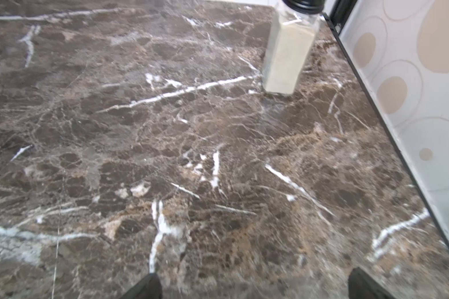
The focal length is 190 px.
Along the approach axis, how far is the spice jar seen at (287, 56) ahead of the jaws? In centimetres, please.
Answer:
17.8 centimetres in the pointing direction.
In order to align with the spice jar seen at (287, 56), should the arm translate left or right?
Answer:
Right for the spice jar seen at (287, 56).
